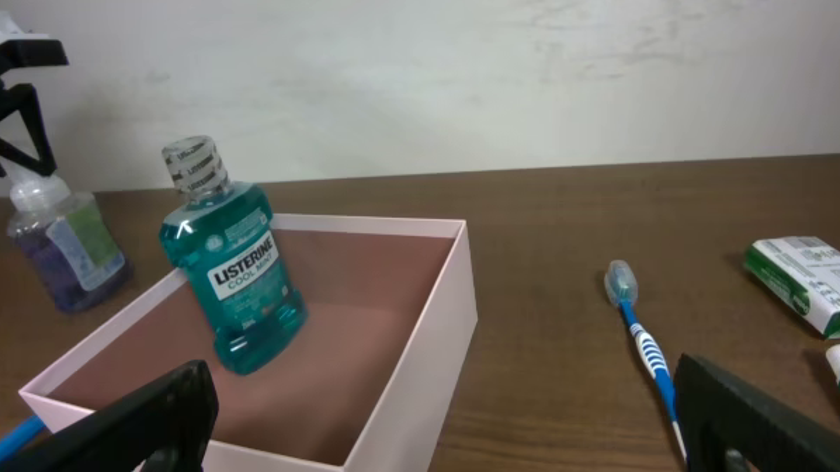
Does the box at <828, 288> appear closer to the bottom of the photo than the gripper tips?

No

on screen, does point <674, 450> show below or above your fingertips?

Below

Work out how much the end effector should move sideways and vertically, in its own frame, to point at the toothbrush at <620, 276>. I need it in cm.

14.6 cm to the right; 11.9 cm down

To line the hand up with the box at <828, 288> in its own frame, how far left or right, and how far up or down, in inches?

10.5 in to the right; 3.9 in down

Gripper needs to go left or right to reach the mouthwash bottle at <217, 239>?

Left

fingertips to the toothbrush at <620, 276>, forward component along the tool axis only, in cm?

23.6 cm

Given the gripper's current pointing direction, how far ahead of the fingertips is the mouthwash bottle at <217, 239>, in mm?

192 mm

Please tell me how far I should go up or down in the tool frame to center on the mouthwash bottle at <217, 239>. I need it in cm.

6.6 cm down

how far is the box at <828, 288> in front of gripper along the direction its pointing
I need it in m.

0.188 m

